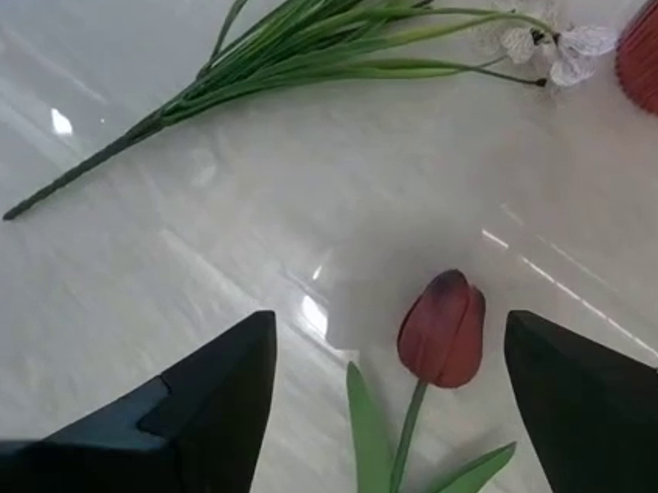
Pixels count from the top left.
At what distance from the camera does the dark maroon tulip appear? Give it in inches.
7.9 inches
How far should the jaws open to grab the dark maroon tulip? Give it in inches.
1.3 inches
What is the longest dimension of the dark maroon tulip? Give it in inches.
1.8 inches
